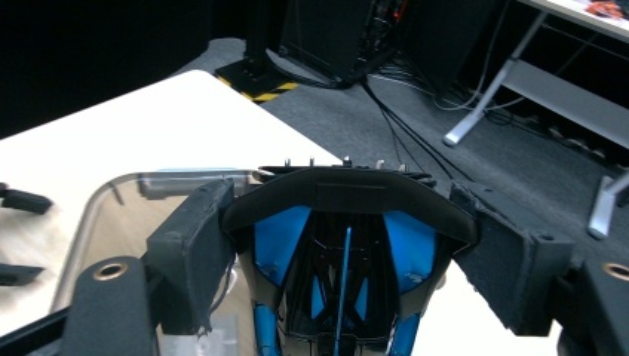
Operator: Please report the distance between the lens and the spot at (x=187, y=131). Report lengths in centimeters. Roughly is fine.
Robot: 51cm
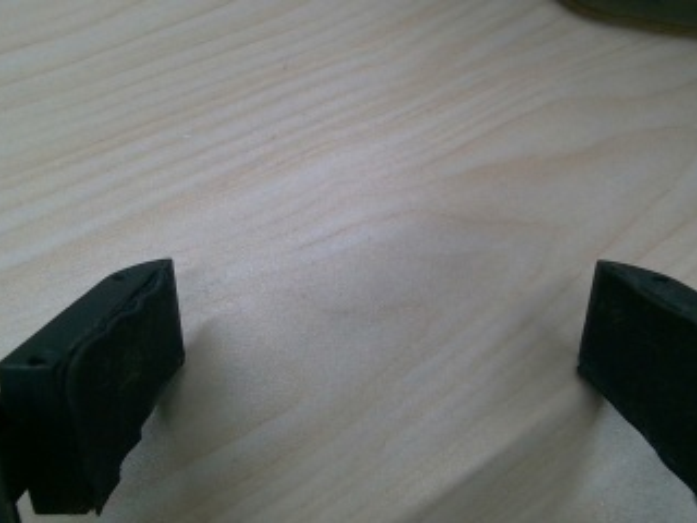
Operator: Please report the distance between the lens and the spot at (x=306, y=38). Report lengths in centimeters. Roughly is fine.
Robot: 15cm
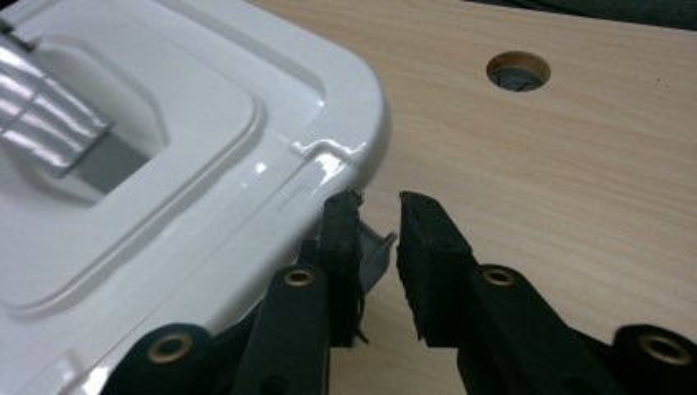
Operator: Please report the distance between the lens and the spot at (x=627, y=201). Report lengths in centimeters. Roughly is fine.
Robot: 22cm
